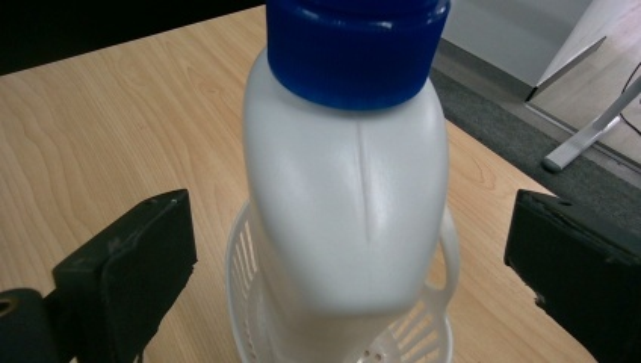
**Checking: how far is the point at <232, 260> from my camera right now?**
Its depth is about 16.8 centimetres.

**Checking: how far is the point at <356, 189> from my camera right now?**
Its depth is about 6.6 centimetres.

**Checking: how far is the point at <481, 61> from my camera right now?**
Its depth is about 146.9 centimetres.

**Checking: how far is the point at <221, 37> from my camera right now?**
Its depth is about 47.3 centimetres.

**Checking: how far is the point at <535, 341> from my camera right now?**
Its depth is about 24.3 centimetres.

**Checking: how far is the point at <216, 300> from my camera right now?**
Its depth is about 24.5 centimetres.

